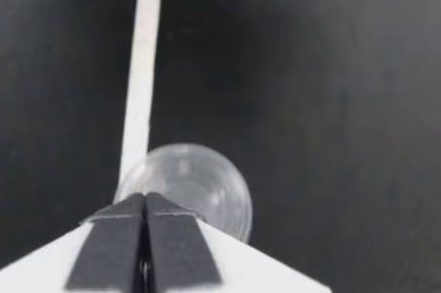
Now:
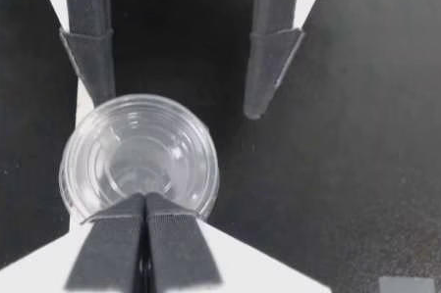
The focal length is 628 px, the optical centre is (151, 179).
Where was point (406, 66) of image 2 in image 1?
[416, 130]
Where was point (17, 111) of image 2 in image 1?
[69, 155]
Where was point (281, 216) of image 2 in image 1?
[302, 259]
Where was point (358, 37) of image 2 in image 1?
[373, 103]
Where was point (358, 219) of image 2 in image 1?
[371, 265]
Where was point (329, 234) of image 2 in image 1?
[345, 278]
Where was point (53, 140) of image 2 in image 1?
[101, 182]
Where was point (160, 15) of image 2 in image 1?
[199, 75]
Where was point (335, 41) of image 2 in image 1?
[353, 106]
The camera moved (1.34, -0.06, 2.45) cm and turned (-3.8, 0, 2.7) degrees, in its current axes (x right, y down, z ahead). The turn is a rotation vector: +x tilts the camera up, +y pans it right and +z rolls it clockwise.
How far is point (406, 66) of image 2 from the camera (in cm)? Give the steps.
Match in image 1: (416, 130)
Lens distortion: small
With the camera's turn undone = (416, 130) rotated by (3.8, 0, -2.7) degrees = (415, 75)
Disparity in x = 415 - 406 = 9 px, too small to triangulate
Depth ~ 21.9 cm
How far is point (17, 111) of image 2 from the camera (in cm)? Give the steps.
Match in image 1: (69, 155)
Lens distortion: small
With the camera's turn undone = (69, 155) rotated by (3.8, 0, -2.7) degrees = (67, 117)
Disparity in x = 67 - 17 = 50 px
Pixels from centre = 67 - 151 = -84 px
Depth = (focal length * move right - pixels from centre * move ahead) / disparity = (628 * 1.34 - (-84) * 2.45) / 50 = (841.52 - (-205.8)) / 50 = 1047.32 / 50 = 20.9 cm
